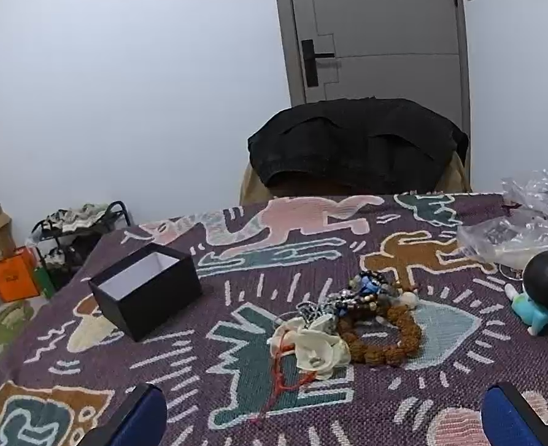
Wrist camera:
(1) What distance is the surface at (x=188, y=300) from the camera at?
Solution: Looks like 0.477 m.
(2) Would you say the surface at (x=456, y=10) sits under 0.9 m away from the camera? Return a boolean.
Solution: false
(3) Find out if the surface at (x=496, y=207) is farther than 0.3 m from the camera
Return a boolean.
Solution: true
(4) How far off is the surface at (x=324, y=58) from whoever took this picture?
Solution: Roughly 1.696 m.
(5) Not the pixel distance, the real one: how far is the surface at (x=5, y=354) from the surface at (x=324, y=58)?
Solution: Around 1.715 m, point to point.
